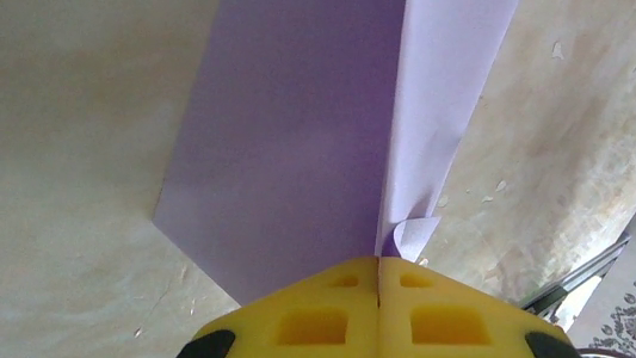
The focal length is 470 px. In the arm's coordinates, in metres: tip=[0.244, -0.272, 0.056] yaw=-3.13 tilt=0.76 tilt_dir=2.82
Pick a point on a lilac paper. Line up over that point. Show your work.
Lilac paper: at (275, 195)
Spot straight below the gripper: (279, 178)
Offset right in the picture: about -0.002 m
Offset up in the picture: about -0.004 m
Picture right, in the arm's axes = (cos(yaw), sin(yaw)) = (cos(-3.13), sin(-3.13)) = (-1.000, -0.012)
Picture up, in the arm's axes = (-sin(yaw), cos(yaw)) = (0.012, -1.000)
Move = offset right * picture right + offset up * picture up = -0.002 * (-1.000, -0.012) + (-0.004) * (0.012, -1.000) = (0.002, 0.004) m
Target = tip + move = (0.244, -0.272) + (0.002, 0.004) = (0.246, -0.268) m
Distance to move = sqrt(0.002^2 + 0.004^2) = 0.004 m
Lined up before the move (within 0.02 m)? 0.004 < 0.02, so yes
